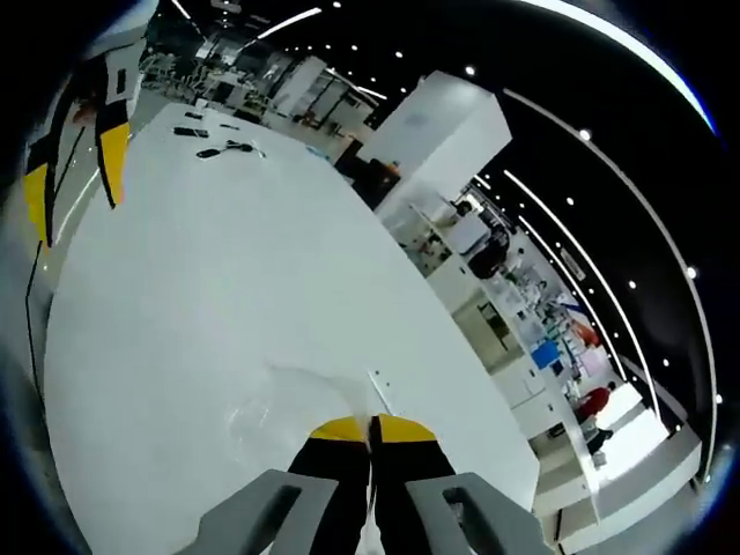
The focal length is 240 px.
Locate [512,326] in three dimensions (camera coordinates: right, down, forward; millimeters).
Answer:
(1348, 283, 2045)

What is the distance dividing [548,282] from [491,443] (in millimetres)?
6283

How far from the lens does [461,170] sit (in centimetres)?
270.4

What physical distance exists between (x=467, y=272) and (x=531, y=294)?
424.2 centimetres

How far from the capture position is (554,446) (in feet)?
6.808

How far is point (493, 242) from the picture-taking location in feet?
7.415

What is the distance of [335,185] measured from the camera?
3.922 ft

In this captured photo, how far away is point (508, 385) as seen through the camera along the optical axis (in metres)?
2.004

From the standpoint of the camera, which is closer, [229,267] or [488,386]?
[229,267]

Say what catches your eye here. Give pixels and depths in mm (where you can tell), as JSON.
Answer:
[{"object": "clear zip bag", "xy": [298, 399]}, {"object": "table", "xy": [208, 266], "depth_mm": 373}]

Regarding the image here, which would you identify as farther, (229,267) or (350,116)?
(350,116)

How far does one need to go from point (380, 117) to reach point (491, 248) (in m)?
2.444

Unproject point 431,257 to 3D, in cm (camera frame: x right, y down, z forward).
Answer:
(88.9, -58.3, 348.8)

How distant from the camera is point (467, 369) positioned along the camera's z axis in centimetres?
78.7

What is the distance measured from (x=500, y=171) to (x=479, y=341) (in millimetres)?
3939

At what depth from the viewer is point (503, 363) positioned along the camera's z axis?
7.476ft

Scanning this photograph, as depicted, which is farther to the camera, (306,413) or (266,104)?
(266,104)

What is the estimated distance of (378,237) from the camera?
1.055m
